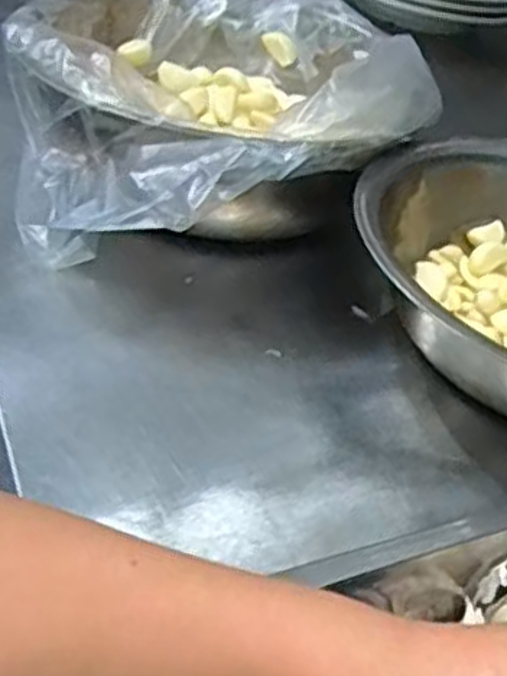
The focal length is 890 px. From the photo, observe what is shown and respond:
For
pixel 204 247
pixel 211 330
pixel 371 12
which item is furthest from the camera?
pixel 371 12

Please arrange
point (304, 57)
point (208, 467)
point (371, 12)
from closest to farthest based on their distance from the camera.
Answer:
point (208, 467)
point (304, 57)
point (371, 12)

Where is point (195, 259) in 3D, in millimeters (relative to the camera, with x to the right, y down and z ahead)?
(-39, -54, 607)

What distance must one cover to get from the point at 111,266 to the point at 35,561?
1.117ft

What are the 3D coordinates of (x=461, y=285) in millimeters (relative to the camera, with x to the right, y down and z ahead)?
(142, -36, 596)

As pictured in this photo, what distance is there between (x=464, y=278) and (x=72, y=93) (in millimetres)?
282

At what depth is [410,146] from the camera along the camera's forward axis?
1.936 feet

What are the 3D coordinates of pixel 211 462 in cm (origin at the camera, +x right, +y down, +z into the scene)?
(-2.2, 6.6, 47.6)

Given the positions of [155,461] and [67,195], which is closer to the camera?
[155,461]

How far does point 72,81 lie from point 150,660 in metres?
0.388

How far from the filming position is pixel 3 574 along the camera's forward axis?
0.262m

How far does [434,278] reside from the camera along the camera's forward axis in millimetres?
586

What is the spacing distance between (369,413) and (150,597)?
27.3cm

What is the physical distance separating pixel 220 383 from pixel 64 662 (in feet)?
0.892

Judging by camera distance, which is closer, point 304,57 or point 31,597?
point 31,597

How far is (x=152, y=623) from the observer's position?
252 mm

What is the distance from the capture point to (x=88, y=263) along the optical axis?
58.3cm

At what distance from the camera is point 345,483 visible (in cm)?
46.9

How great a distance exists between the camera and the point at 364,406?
516 mm

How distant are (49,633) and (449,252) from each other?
0.438m

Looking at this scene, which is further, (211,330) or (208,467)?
(211,330)

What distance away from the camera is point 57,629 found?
0.254 m

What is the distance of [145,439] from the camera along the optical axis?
484 mm
